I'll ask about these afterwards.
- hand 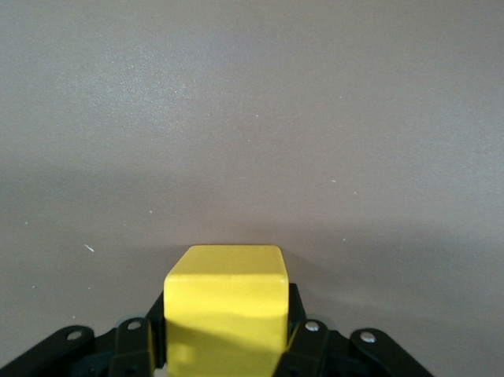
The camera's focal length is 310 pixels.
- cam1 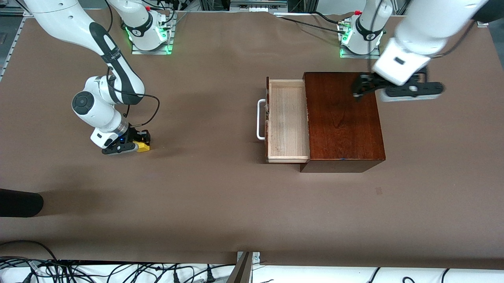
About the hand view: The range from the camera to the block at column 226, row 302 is 119 mm.
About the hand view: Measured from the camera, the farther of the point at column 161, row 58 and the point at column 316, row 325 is the point at column 161, row 58.
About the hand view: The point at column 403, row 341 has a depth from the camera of 166 mm.
